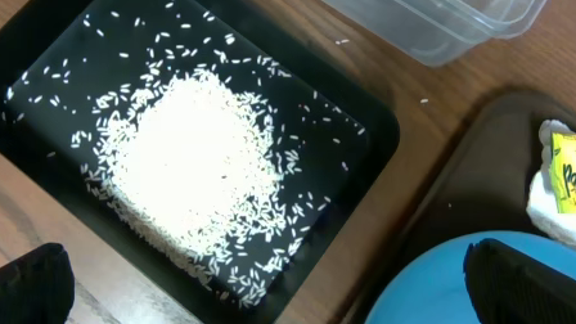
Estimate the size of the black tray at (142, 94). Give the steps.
Real size ≈ 27.7 cm
Edge pixels: (29, 3), (329, 243)
Size in the image = √((329 − 29)² + (243 − 3)²) = 384 px
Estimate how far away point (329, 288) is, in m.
0.30
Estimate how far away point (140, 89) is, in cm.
32.5
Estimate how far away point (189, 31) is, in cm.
33.7
